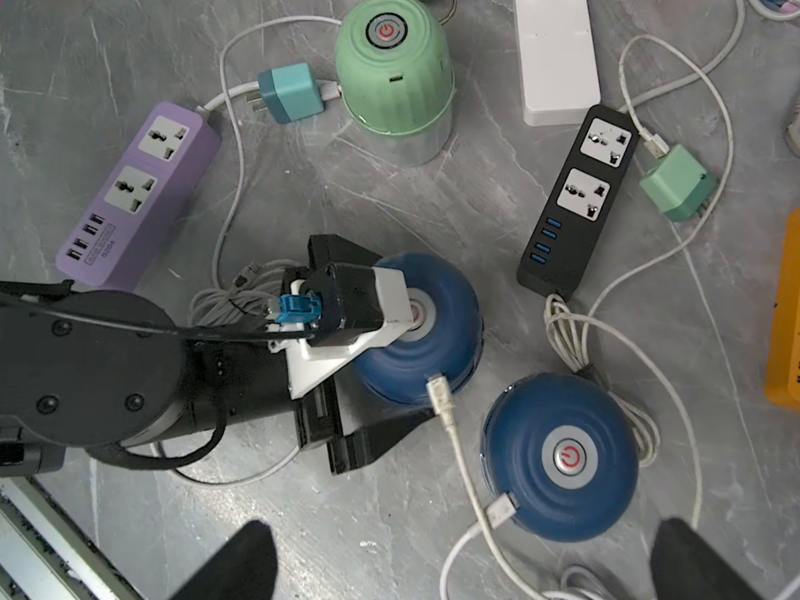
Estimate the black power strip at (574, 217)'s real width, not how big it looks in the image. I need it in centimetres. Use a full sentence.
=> For the black power strip at (574, 217), the width is 5 centimetres.
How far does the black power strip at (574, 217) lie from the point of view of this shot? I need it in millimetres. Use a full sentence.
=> The distance between the lens and the black power strip at (574, 217) is 373 millimetres.
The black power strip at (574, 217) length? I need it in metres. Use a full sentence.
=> The actual length of the black power strip at (574, 217) is close to 0.16 metres.
